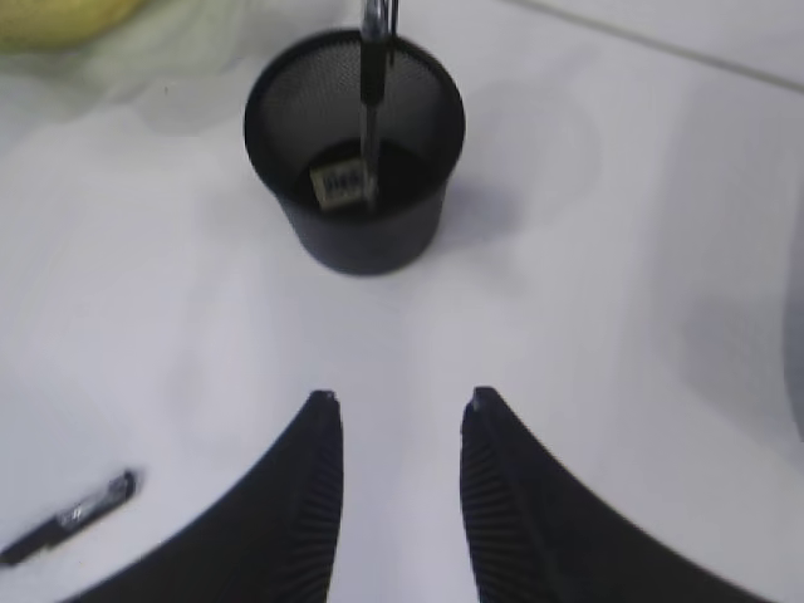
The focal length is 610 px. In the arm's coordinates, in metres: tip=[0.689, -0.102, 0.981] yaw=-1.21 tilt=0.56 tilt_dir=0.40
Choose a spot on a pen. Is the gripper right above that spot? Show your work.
Pen: pixel (65, 524)
Going straight down, the gripper lands at: (402, 377)
Error right in the image: about -0.159 m
Error up in the image: about -0.066 m
Image right, in the arm's axes = (cos(yaw), sin(yaw)) = (cos(-1.21), sin(-1.21)) = (0.353, -0.936)
Image up, in the arm's axes = (-sin(yaw), cos(yaw)) = (0.936, 0.353)
Move = error right * image right + error up * image up = -0.159 * (0.353, -0.936) + (-0.066) * (0.936, 0.353) = (-0.118, 0.126) m
Goal = tip + move = (0.689, -0.102) + (-0.118, 0.126) = (0.571, 0.024) m
Length of the move = sqrt((-0.118)^2 + 0.126^2) = 0.173 m
Lined up (within 0.02 m)? 0.173 >= 0.02, so no
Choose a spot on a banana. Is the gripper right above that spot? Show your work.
Banana: pixel (32, 24)
Going straight down, the gripper lands at: (402, 377)
Error right in the image: about -0.188 m
Error up in the image: about 0.181 m
Image right, in the arm's axes = (cos(yaw), sin(yaw)) = (cos(-1.21), sin(-1.21)) = (0.353, -0.936)
Image up, in the arm's axes = (-sin(yaw), cos(yaw)) = (0.936, 0.353)
Move = error right * image right + error up * image up = -0.188 * (0.353, -0.936) + 0.181 * (0.936, 0.353) = (0.103, 0.240) m
Goal = tip + move = (0.689, -0.102) + (0.103, 0.240) = (0.792, 0.138) m
Length of the move = sqrt(0.103^2 + 0.240^2) = 0.261 m
Lined up (within 0.02 m)? 0.261 >= 0.02, so no
